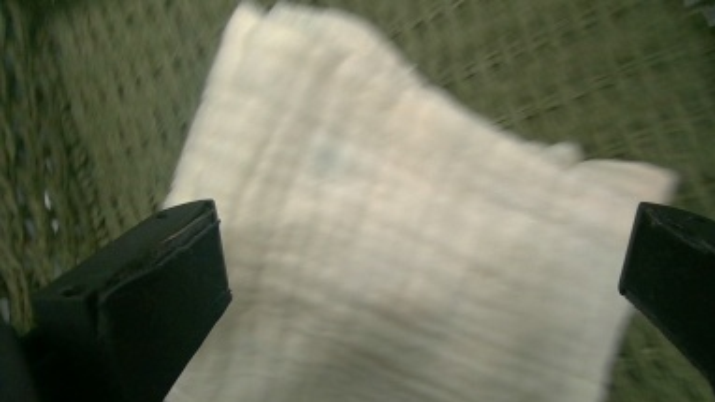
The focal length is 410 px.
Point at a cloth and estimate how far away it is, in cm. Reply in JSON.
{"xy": [403, 253], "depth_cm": 15.8}
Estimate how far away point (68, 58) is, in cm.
17.6
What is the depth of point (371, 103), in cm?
16.3
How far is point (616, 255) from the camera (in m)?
0.15
